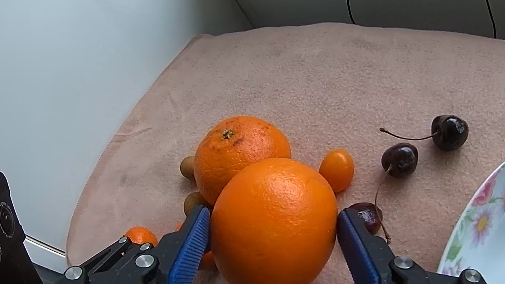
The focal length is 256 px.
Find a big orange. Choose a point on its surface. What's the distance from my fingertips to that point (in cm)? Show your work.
Where the fingertips would meet: pixel (273, 217), depth ≈ 12.9 cm
Big orange: pixel (274, 222), depth ≈ 9.9 cm
Ahead = object depth - fingertip depth = 9.9 - 12.9 = -3.0 cm
Right of the fingertips ≈ 0.0 cm
Down from the fingertips ≈ -0.6 cm
Straight-line distance = √(ahead² + right² + down²) = √((-3.0)² + 0.0² + (-0.6)²) = 3.1 cm
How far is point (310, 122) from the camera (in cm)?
21.9
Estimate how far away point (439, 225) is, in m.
0.13
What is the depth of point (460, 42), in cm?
18.4
